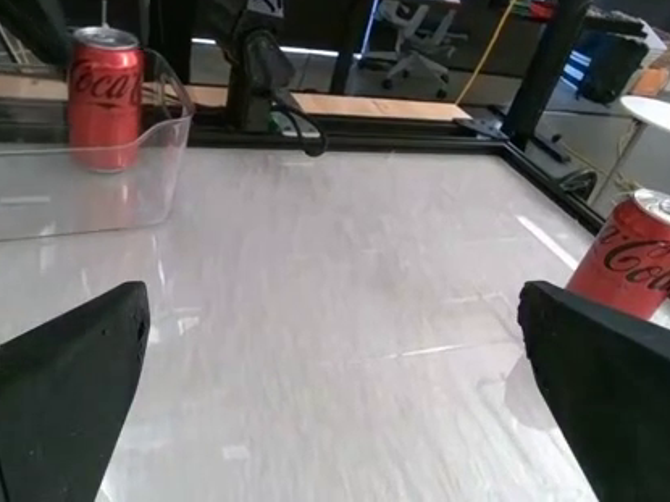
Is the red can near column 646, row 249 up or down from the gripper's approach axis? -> Go down.
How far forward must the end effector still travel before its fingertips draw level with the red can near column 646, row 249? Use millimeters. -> About 260 mm, forward only.
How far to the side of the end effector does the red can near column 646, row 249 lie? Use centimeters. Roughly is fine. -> Roughly 26 cm right.
